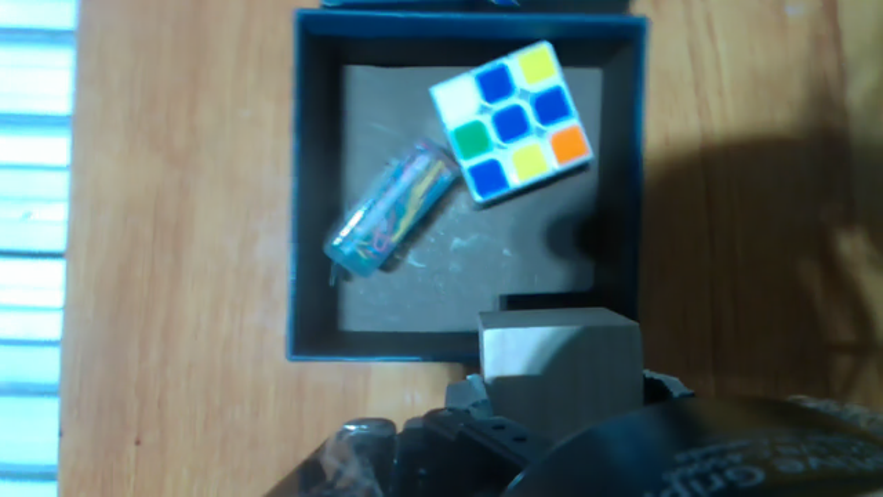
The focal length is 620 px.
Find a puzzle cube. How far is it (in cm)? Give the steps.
Pixel: (511, 120)
Opposite edges: (451, 147), (571, 99)
Size in the image = sqrt((571 - 451)^2 + (147 - 99)^2) = 129 px
Physical size ≈ 5.6 cm
Depth = focal length * physical size / size in the image = 620 * 5.6 / 129 = 26.9 cm
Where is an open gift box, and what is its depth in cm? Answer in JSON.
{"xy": [316, 207], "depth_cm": 29.1}
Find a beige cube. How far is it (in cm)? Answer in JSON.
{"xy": [560, 362], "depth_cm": 17.3}
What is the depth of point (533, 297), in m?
0.329
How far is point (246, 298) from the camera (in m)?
0.332
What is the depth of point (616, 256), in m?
0.286
